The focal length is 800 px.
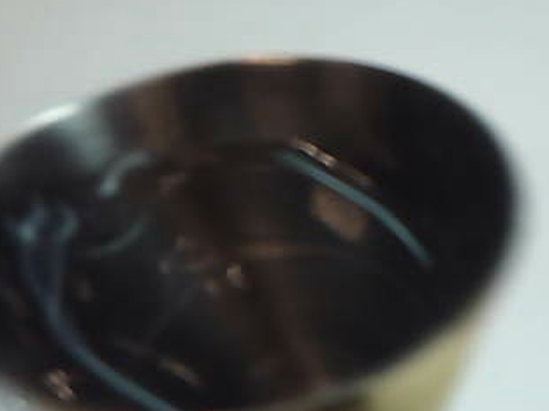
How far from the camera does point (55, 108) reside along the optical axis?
32.2 cm

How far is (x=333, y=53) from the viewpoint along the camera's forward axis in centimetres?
32.9

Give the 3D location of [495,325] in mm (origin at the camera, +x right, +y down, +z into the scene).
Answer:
(56, 31, 200)

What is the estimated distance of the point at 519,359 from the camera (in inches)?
7.54

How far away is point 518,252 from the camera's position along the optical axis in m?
0.219

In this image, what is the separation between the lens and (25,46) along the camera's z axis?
0.380 meters

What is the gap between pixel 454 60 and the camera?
0.308 metres

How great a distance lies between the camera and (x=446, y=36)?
1.065 ft

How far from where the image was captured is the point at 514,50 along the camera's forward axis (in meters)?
0.306

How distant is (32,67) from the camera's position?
0.363m

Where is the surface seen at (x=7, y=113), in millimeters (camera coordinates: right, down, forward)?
(-104, -37, 335)

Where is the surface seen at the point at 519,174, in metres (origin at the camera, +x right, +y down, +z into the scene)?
(0.077, -0.010, 0.245)
